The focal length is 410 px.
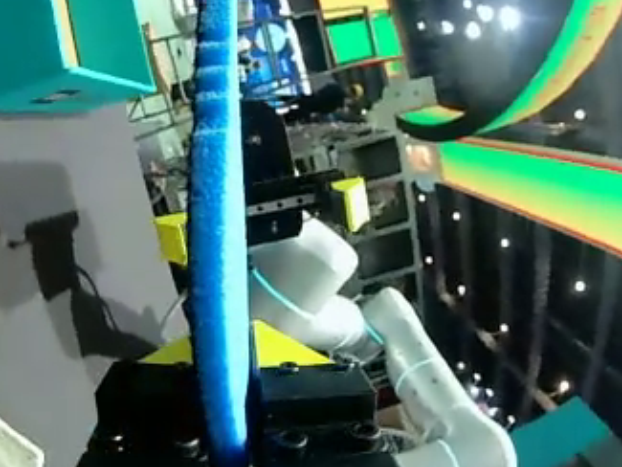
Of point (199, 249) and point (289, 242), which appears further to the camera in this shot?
point (289, 242)

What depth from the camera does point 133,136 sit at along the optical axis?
2.921 ft

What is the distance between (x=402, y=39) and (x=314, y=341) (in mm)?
6345

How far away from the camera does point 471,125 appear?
491.5 cm

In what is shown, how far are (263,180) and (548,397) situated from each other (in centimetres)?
636.4

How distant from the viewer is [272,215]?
29.9 cm

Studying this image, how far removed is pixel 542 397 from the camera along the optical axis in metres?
5.00

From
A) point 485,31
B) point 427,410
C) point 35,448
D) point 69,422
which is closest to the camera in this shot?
point 35,448

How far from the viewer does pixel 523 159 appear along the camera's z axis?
167.62 inches

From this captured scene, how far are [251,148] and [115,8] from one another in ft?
1.74

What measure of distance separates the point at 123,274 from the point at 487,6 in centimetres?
548.4

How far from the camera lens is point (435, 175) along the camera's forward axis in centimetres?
589.0

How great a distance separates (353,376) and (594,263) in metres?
5.16

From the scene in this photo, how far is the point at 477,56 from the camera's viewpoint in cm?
492.1

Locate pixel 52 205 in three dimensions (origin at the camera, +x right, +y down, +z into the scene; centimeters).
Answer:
(-35.1, -2.9, 47.3)

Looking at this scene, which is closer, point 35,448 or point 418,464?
point 35,448

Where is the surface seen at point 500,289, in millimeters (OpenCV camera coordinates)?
(2868, 917, 5629)

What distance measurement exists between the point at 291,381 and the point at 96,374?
54.6cm

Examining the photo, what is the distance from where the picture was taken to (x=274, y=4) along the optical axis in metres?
5.38

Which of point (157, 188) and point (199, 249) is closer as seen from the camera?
point (199, 249)

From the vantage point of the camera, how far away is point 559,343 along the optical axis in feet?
15.20

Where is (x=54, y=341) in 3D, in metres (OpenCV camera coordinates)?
(-0.304, 0.144, 0.412)

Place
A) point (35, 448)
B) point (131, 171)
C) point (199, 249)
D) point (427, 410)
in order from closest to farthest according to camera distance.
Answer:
point (199, 249)
point (35, 448)
point (427, 410)
point (131, 171)
